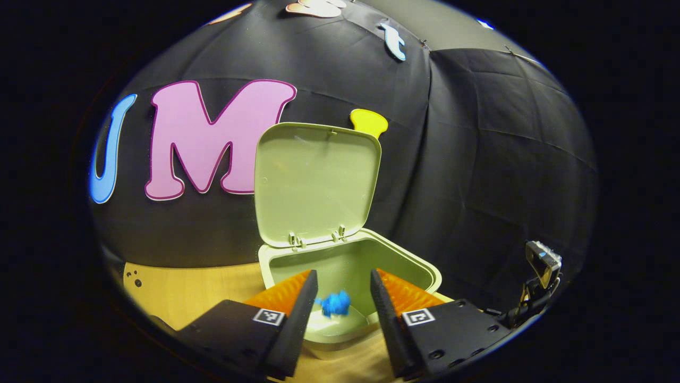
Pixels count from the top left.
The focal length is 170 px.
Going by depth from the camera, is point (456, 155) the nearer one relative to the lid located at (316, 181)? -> No.
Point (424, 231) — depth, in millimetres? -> About 658 mm from the camera.
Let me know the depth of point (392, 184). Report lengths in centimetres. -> It's roughly 61 cm from the lens.
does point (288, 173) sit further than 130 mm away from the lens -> Yes.
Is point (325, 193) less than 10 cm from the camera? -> No.
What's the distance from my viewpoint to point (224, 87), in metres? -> 0.23 m or so.
